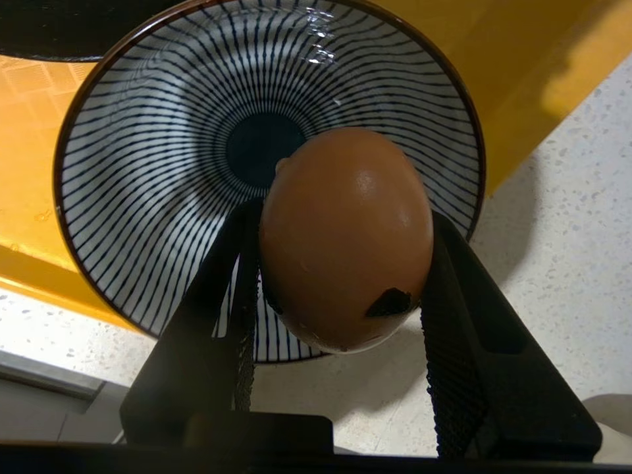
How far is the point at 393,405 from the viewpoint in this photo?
282 millimetres

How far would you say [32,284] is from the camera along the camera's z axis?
0.182m

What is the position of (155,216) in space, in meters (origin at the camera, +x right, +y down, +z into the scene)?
(-0.056, -0.007, 0.144)

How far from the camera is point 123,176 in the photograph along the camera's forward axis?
0.428 feet

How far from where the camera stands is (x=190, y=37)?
0.114 metres

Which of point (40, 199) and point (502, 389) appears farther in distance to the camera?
point (40, 199)

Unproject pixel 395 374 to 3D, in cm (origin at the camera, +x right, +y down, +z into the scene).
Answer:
(4.9, 8.6, 26.6)

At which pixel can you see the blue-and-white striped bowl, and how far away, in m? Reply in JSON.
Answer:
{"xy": [158, 165], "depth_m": 0.140}

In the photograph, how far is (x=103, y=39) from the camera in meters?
0.122

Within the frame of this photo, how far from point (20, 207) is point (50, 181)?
0.77 inches

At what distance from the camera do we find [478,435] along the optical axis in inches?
3.05

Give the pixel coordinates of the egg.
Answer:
(346, 237)

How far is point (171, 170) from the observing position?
0.144 metres

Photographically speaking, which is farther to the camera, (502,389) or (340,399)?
(340,399)

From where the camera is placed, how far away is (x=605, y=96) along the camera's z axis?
0.177m

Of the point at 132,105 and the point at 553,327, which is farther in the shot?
the point at 553,327

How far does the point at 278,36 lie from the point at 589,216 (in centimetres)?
17.5

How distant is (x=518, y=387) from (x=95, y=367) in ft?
0.727

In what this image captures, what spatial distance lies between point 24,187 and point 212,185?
0.270 ft
